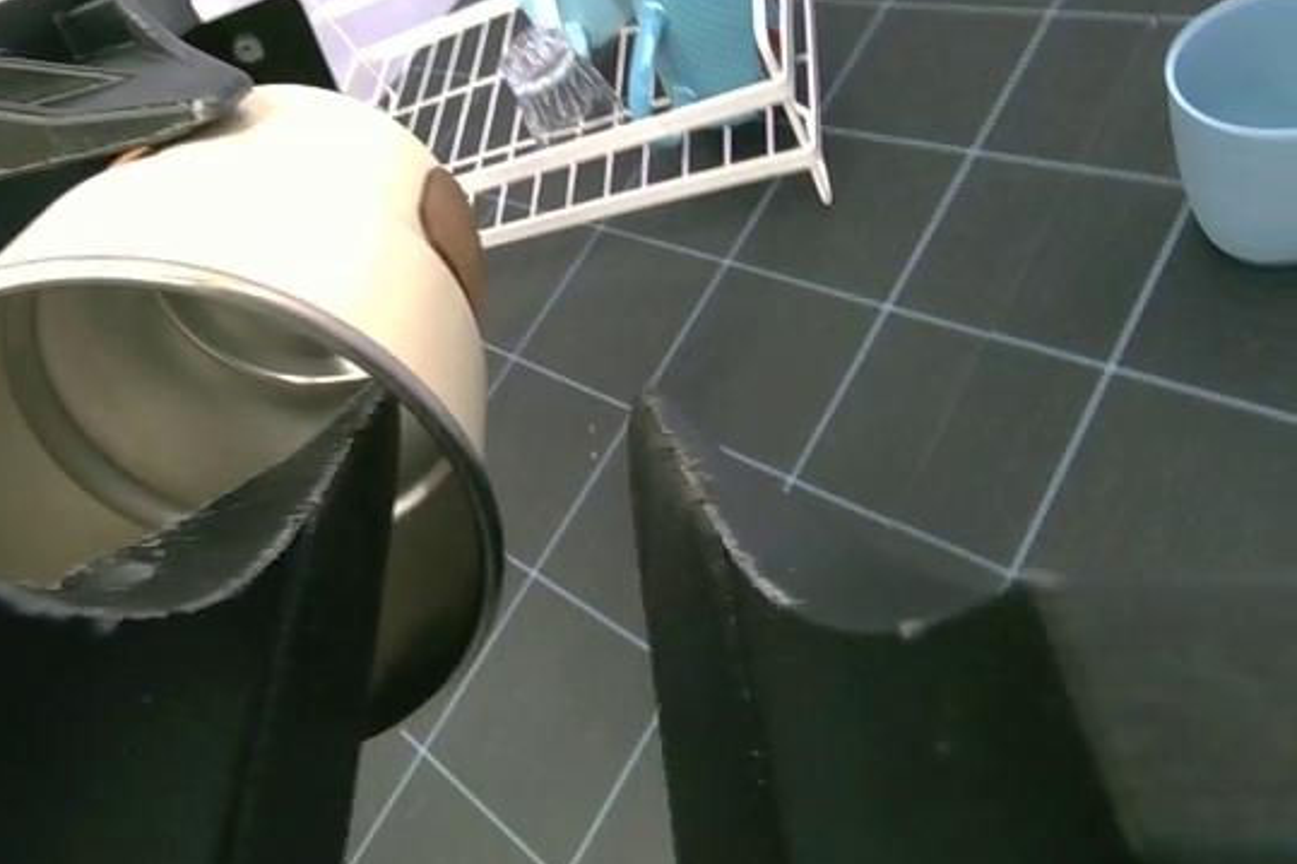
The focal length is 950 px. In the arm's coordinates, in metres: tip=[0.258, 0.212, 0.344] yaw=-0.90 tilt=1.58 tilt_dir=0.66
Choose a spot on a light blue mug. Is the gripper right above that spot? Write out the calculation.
Light blue mug: at (1230, 68)
Where the gripper would land: (512, 411)
Gap right in the image ≈ 0.205 m
Gap up in the image ≈ 0.247 m
Image right, in the arm's axes = (cos(yaw), sin(yaw)) = (cos(-0.90), sin(-0.90)) = (0.622, -0.783)
Image up, in the arm's axes = (-sin(yaw), cos(yaw)) = (0.783, 0.622)
Move = gap right * image right + gap up * image up = 0.205 * (0.622, -0.783) + 0.247 * (0.783, 0.622) = (0.321, -0.007) m
Goal = tip + move = (0.258, 0.212) + (0.321, -0.007) = (0.579, 0.205) m
Length of the move = sqrt(0.321^2 + (-0.007)^2) = 0.321 m
Lined up (within 0.02 m)? 0.321 >= 0.02, so no
